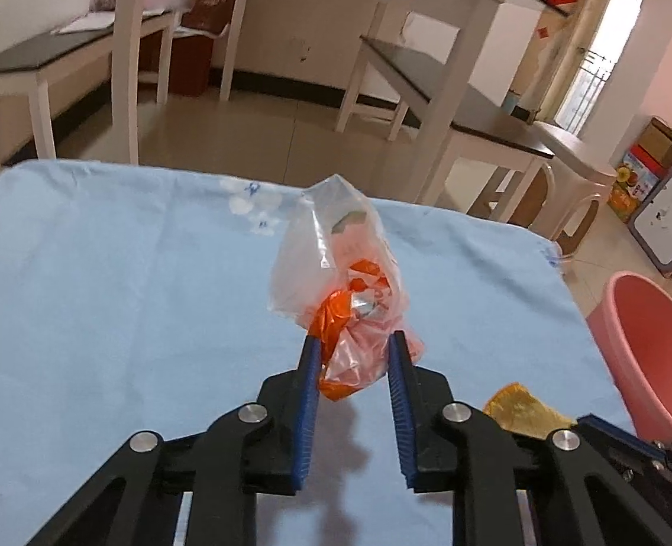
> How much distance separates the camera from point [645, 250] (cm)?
167.4 cm
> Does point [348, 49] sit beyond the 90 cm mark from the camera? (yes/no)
yes
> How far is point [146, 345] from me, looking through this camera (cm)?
18.0 cm
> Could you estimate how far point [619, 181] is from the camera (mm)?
1900 mm
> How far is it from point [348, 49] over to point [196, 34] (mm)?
724 mm
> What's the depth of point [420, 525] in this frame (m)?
0.148 m
